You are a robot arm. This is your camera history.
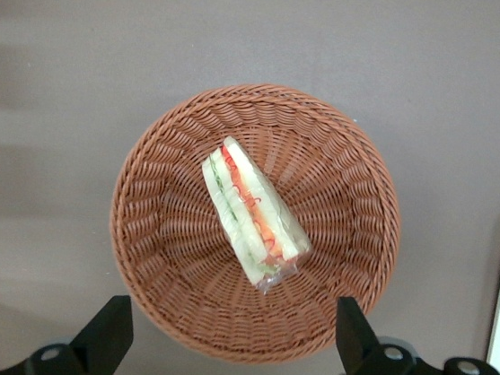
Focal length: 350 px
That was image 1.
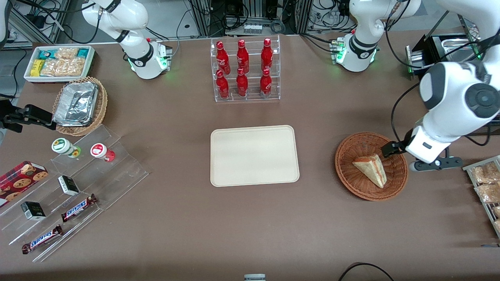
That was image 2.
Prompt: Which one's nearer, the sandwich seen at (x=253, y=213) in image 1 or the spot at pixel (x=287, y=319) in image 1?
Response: the sandwich seen at (x=253, y=213) in image 1

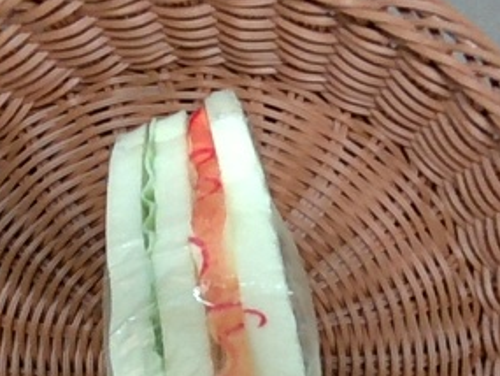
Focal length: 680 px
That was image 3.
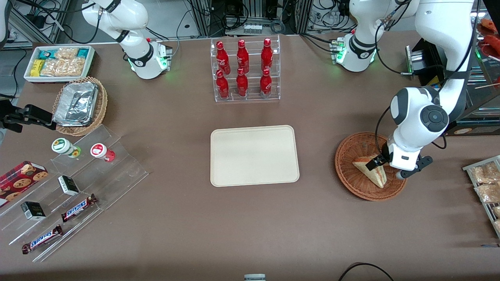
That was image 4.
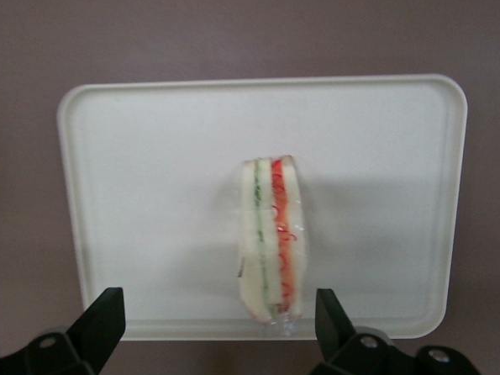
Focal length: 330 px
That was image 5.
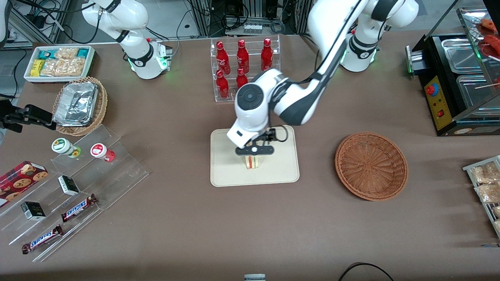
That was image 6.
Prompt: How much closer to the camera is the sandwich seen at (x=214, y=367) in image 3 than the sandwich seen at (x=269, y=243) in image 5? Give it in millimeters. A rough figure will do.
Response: 86 mm

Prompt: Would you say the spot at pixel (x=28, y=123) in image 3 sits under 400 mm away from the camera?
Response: yep

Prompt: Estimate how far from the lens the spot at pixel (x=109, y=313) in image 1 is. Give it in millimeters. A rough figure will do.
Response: 130 mm

